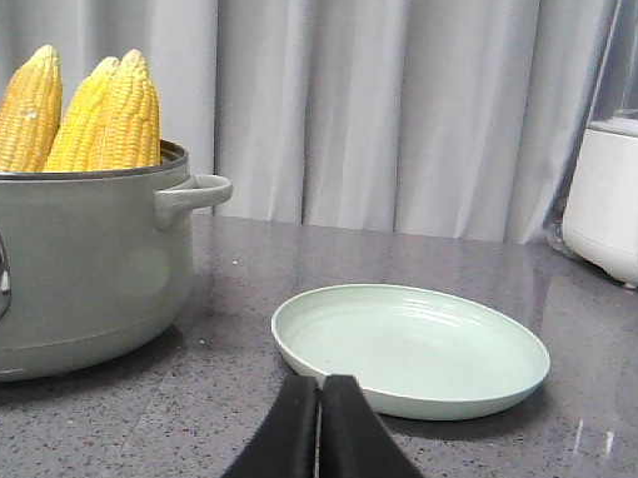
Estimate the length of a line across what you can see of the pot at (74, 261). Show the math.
Real size ~ 12.1 cm
Edge pixels: (64, 174), (87, 366)
Size in the image = sqrt((87 - 64)**2 + (366 - 174)**2) = 193 px
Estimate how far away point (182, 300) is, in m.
0.45
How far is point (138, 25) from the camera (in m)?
0.80
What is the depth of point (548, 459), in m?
0.36
